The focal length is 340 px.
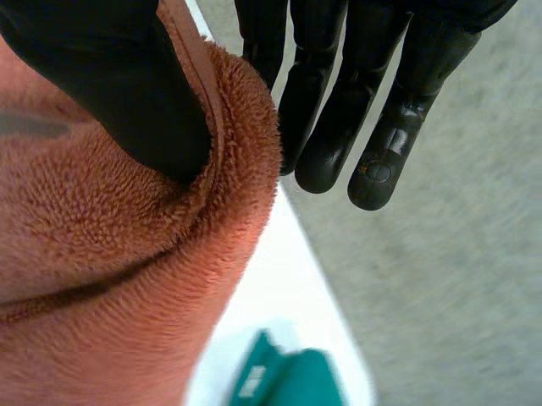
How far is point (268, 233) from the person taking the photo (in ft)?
1.949

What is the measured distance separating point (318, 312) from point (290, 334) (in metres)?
0.117

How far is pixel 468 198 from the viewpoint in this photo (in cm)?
57.3

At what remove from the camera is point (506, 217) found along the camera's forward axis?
1.804 ft

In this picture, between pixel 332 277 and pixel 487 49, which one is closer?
pixel 487 49

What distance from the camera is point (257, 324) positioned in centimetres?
46.2

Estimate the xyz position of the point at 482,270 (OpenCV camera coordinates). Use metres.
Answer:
(0.371, 0.121, 0.572)

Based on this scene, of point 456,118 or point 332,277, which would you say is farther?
point 332,277

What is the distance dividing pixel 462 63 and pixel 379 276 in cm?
40.9

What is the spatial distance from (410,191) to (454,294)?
0.660ft

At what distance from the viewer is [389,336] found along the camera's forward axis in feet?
2.161

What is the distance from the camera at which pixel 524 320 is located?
1.804ft

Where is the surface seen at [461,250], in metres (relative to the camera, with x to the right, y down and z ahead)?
(0.341, 0.089, 0.585)

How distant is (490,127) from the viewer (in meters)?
0.549

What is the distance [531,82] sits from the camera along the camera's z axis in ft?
1.702

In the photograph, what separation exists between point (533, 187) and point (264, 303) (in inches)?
18.30

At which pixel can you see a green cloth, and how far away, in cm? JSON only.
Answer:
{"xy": [287, 377], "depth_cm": 40.2}
